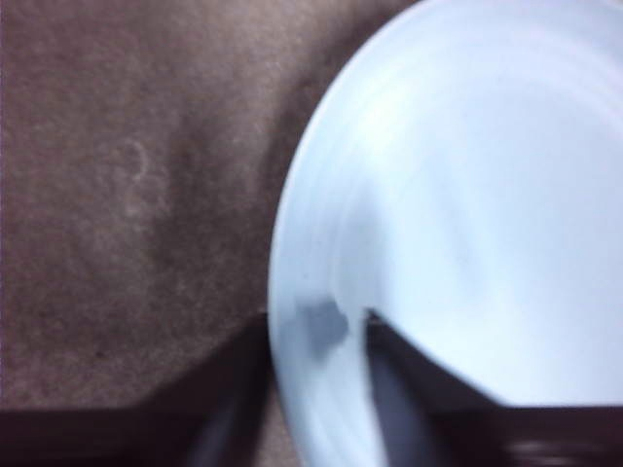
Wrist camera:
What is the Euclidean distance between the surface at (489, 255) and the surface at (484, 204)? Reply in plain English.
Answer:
That's roughly 0.7 in.
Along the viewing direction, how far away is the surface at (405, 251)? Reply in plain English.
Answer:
About 5.8 in from the camera.
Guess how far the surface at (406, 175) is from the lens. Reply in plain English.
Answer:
5.8 in, roughly.
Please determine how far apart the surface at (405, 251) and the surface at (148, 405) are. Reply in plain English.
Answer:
Close to 3.6 in.
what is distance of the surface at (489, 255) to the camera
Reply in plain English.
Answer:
Its depth is about 6.1 in.
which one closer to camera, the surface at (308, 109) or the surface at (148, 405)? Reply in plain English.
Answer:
The surface at (148, 405).
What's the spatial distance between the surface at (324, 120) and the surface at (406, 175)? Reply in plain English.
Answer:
Close to 1.3 in.
